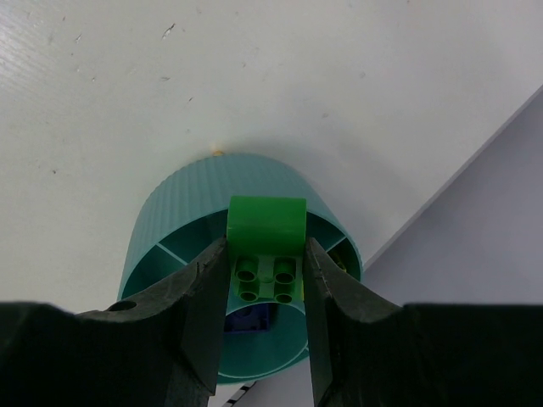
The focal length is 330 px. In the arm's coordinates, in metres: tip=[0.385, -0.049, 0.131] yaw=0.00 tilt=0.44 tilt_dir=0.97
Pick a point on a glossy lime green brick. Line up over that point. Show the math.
Glossy lime green brick: at (266, 226)
Where the gripper would land: (266, 243)
Gap right in the image ≈ 0.000 m
Gap up in the image ≈ 0.012 m
Image right, in the arm's axes = (cos(yaw), sin(yaw)) = (cos(0.00), sin(0.00)) = (1.000, 0.000)
Image up, in the arm's axes = (-sin(yaw), cos(yaw)) = (0.000, 1.000)
Move = gap right × image right + gap up × image up = 0.000 × (1.000, 0.000) + 0.012 × (0.000, 1.000) = (0.000, 0.012) m
Goal = tip + move = (0.385, -0.049) + (0.000, 0.012) = (0.385, -0.037) m
Length of the move = √(0.000² + 0.012²) = 0.012 m
Lined up already (within 0.02 m)? 0.012 < 0.02, so yes
